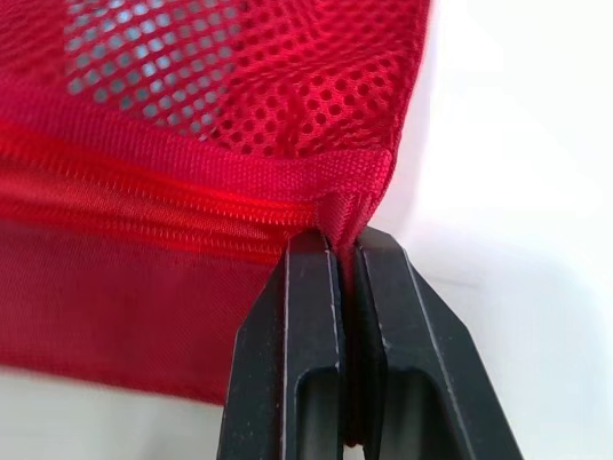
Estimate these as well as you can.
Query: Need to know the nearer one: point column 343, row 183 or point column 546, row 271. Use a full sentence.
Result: Comparing how far point column 343, row 183 and point column 546, row 271 are from the camera, the nearer is point column 343, row 183.
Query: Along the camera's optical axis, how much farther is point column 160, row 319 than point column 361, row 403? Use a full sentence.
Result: Relative to point column 361, row 403, point column 160, row 319 is further back by 2.8 cm.
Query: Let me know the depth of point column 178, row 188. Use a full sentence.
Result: From the viewpoint of this photo, point column 178, row 188 is 9.7 cm away.
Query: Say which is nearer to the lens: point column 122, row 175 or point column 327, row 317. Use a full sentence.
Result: Of point column 122, row 175 and point column 327, row 317, the camera is closer to point column 327, row 317.
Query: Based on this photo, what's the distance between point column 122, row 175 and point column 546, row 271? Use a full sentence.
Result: The straight-line distance between point column 122, row 175 and point column 546, row 271 is 10.7 cm.
